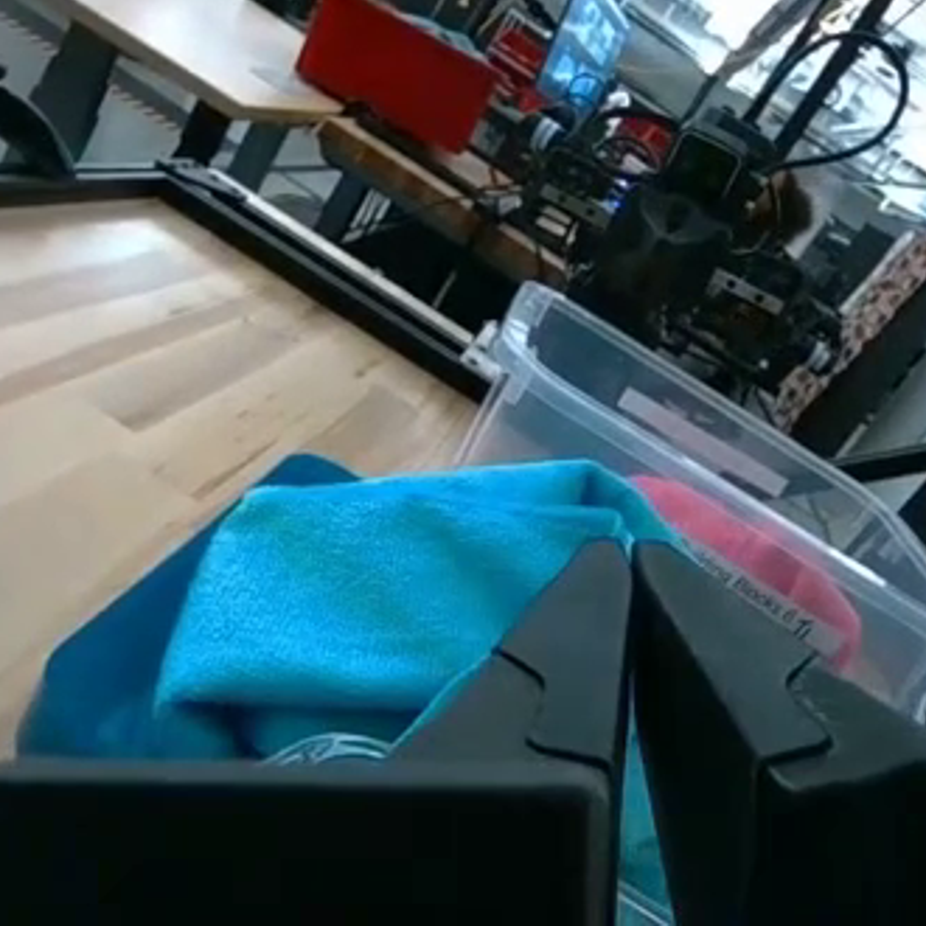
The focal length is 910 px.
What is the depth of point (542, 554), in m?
0.277
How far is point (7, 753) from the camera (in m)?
0.264
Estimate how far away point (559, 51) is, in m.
3.393
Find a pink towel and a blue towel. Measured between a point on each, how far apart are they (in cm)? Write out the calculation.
Pink towel: pixel (756, 551), depth ≈ 34.5 cm
Blue towel: pixel (363, 579), depth ≈ 27.8 cm
Offset across the image ≈ 13.5 cm
Depth offset = 34.5 - 27.8 = 6.7 cm
Total distance = √(offset across the image² + depth offset²) = √(13.5² + 6.7²) = 15.1 cm
